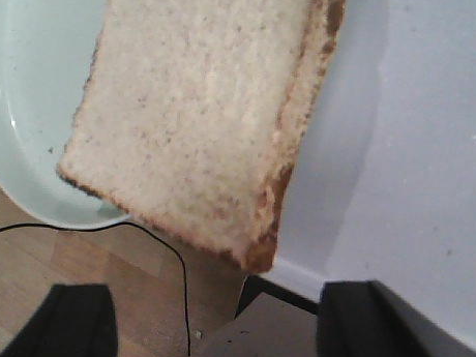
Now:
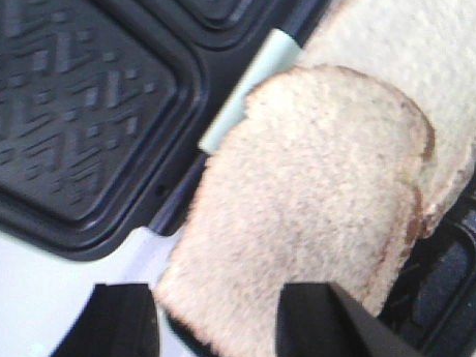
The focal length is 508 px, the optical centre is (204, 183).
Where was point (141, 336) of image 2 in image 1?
on the gripper
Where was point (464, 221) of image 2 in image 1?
out of view
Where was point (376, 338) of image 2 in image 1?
on the gripper
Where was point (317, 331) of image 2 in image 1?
on the gripper
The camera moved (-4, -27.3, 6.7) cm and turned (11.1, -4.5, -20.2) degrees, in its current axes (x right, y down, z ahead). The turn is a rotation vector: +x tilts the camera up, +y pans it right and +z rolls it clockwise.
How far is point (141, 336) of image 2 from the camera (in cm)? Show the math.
Same point in image 1: it moves with the camera, so can't triangulate
Depth ≈ 9.3 cm
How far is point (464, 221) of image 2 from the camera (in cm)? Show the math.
Same point in image 1: out of view, so can't triangulate
Depth ≈ 20.7 cm
